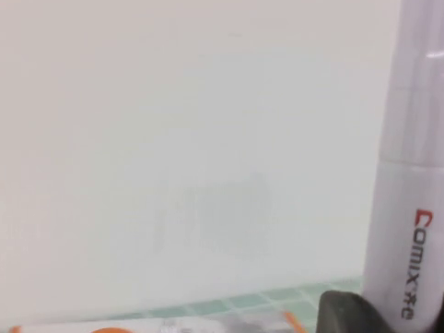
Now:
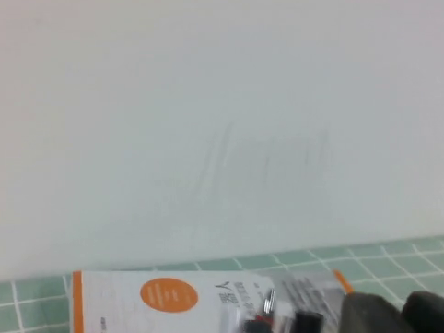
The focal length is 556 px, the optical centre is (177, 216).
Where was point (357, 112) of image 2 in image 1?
[295, 153]
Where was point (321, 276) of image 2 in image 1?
[271, 318]
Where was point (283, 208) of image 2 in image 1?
[230, 250]
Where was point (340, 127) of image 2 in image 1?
[280, 169]
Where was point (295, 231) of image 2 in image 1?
[245, 274]
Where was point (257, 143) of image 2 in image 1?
[199, 187]
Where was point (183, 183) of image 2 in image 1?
[127, 229]
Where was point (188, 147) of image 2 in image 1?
[129, 193]
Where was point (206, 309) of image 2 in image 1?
out of view
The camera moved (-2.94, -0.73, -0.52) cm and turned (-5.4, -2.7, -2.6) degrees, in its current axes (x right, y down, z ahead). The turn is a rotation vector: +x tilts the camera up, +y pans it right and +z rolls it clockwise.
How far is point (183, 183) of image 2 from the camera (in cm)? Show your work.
Match in image 1: (127, 229)
Lens distortion: small
Without the rotation = (127, 229) rotated by (5.4, 2.7, 2.6) degrees = (154, 175)
Disparity in x = 154 − 183 = -29 px
Pixels from centre = 154 − 177 = -23 px
Depth = (focal length × move right − pixels from centre × move ahead) ÷ disparity = (556 × (-2.94) − (-23) × (-0.52)) ÷ (-29) = (-1634.64 − 11.96) ÷ (-29) = -1646.6 ÷ (-29) = 56.8 cm
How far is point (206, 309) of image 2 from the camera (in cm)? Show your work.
Match in image 1: out of view, so can't triangulate
Depth ≈ 50.0 cm
